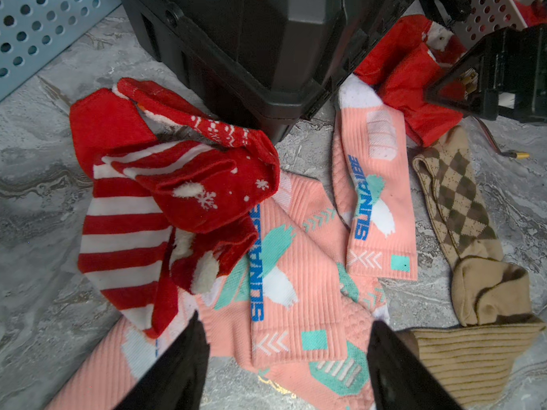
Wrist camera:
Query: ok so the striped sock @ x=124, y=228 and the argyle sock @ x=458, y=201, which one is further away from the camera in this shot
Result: argyle sock
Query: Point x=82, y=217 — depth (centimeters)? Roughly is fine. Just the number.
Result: 25
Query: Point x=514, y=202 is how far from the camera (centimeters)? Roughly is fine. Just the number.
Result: 34
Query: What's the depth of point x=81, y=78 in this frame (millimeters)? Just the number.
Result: 271
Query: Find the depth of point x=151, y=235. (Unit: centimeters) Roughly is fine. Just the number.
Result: 23
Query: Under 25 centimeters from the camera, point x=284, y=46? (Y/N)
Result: Y
